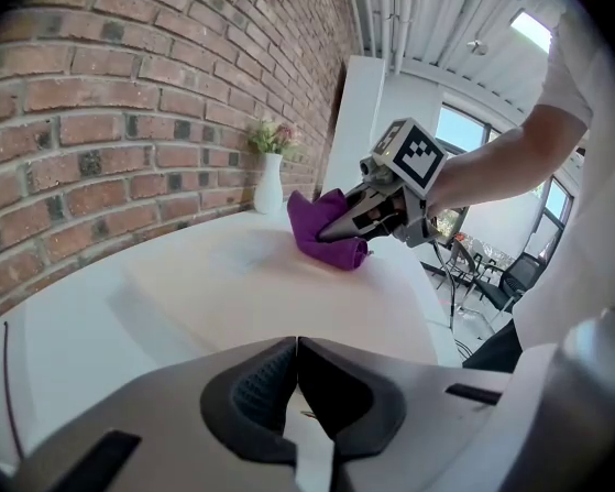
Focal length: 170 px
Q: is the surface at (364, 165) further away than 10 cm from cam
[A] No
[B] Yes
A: [B] Yes
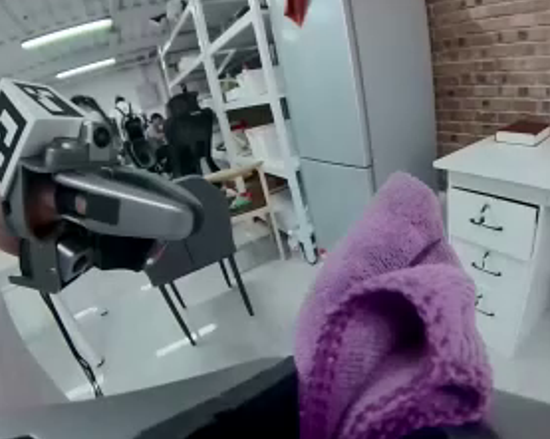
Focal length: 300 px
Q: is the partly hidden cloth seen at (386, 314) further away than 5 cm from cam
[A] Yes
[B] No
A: [A] Yes
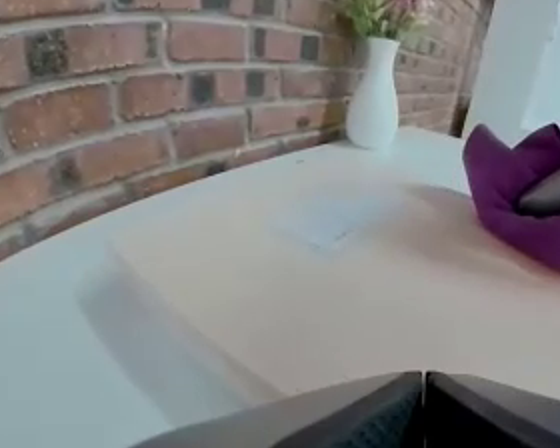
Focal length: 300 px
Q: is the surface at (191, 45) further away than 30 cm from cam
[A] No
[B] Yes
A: [B] Yes
